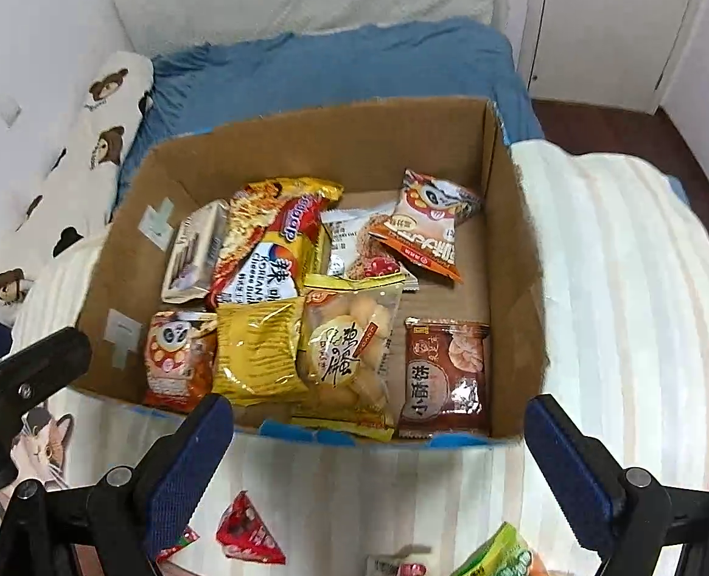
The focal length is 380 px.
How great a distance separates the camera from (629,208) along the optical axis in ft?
0.940

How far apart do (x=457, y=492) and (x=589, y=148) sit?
1.653m

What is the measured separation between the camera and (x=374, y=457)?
266mm

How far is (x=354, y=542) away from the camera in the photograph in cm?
24.2

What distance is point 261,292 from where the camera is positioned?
315mm

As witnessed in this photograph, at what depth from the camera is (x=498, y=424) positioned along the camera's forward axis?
235mm

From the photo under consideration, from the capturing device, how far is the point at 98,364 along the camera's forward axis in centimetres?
28.0

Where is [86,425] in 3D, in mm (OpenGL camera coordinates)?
(-297, -149, -316)

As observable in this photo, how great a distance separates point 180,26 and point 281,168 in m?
1.428

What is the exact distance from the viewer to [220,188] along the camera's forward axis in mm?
385

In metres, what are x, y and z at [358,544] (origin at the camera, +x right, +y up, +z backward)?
(0.000, -0.197, -0.241)

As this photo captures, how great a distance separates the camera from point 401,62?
102.6 cm

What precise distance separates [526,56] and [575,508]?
1.847 metres

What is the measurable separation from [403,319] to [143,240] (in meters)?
0.272

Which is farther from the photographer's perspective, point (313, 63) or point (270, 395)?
point (313, 63)

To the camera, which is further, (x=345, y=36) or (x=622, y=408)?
(x=345, y=36)

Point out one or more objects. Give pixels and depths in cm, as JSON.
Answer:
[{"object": "red triangular packet", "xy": [249, 539], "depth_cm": 25.5}, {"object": "brown packet", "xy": [443, 374], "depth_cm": 27.4}, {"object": "white striped blanket", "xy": [642, 340], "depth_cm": 23.7}, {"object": "cardboard box", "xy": [514, 268], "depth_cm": 22.4}, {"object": "yellow packet", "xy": [258, 351], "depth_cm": 28.6}]

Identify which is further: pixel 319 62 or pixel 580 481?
pixel 319 62
